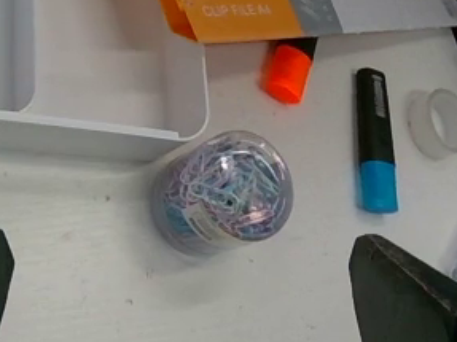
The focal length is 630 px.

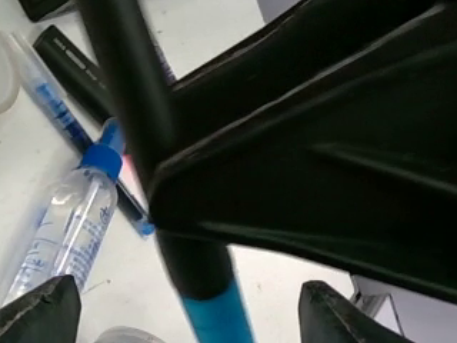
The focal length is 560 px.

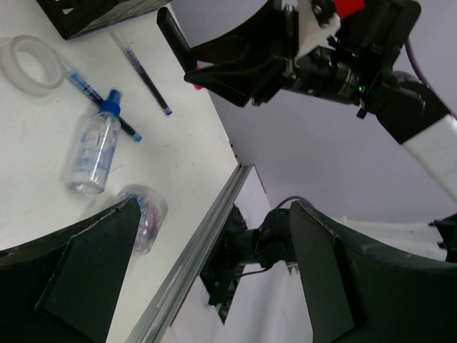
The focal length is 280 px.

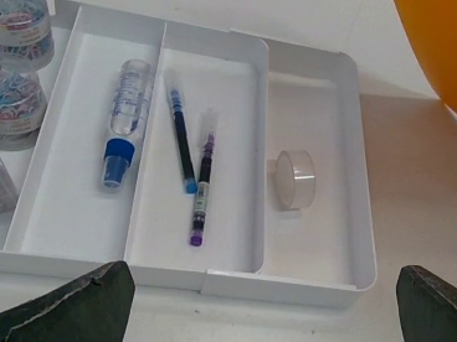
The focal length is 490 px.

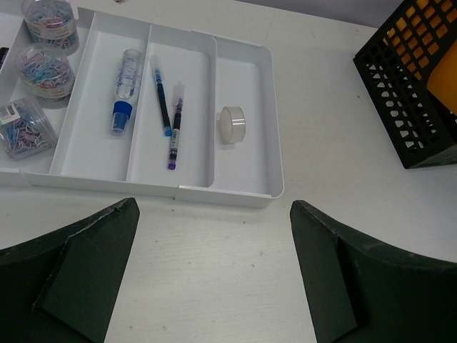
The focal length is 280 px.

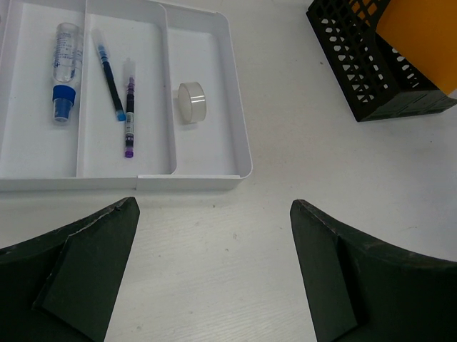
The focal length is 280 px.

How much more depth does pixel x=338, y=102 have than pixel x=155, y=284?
That's about 19.7 cm.

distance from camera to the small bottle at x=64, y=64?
Its depth is about 32.1 cm.

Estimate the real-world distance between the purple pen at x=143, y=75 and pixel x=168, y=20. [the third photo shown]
I get 16.7 cm.

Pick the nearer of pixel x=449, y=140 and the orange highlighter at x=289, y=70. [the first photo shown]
The orange highlighter at x=289, y=70 is closer.

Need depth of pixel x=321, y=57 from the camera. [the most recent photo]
It's about 52.7 cm away.

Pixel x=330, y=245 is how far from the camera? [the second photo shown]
I'd estimate 12.2 cm.

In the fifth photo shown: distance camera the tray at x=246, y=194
Its depth is about 34.1 cm.

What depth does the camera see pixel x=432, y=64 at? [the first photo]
Depth: 51.3 cm.

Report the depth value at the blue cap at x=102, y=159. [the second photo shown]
The depth is 30.6 cm.

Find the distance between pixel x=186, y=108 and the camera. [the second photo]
Roughly 13.1 cm from the viewpoint.

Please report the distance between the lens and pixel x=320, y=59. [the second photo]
About 13.8 cm from the camera.

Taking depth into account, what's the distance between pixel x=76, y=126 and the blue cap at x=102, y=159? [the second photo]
Best guess: 3.1 cm.

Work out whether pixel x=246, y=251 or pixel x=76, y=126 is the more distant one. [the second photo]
My answer is pixel x=246, y=251.

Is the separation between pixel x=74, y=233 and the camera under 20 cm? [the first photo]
no

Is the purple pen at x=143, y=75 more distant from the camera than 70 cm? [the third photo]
no

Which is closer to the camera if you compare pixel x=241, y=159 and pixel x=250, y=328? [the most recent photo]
Pixel x=250, y=328 is the nearer one.

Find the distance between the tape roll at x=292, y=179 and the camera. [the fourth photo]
That's 41.2 cm.

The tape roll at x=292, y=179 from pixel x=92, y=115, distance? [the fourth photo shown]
19.0 cm

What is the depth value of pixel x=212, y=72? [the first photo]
The camera is 39.1 cm from pixel x=212, y=72.

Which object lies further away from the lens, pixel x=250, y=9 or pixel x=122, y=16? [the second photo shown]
That's pixel x=250, y=9.

